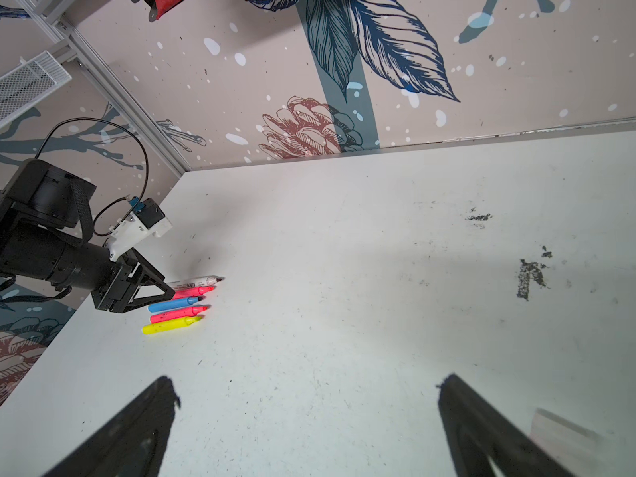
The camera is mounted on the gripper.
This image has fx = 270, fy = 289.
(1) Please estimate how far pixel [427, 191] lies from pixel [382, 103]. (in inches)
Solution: 7.3 inches
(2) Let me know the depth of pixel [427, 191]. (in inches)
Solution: 16.5 inches
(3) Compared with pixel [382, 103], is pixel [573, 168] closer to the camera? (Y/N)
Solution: Y
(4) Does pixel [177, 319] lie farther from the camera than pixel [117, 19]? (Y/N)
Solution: N
